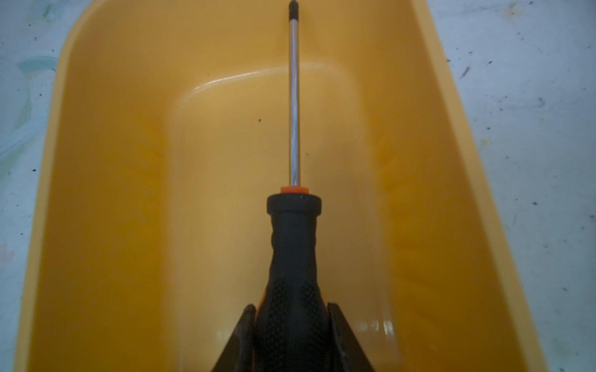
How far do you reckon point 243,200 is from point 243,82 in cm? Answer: Point 243,82 lies at a distance from point 243,200 of about 8.3 cm.
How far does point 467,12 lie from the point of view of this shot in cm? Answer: In this image, the depth of point 467,12 is roughly 15.6 cm.
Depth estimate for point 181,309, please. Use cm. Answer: Looking through the camera, point 181,309 is about 12.9 cm away.
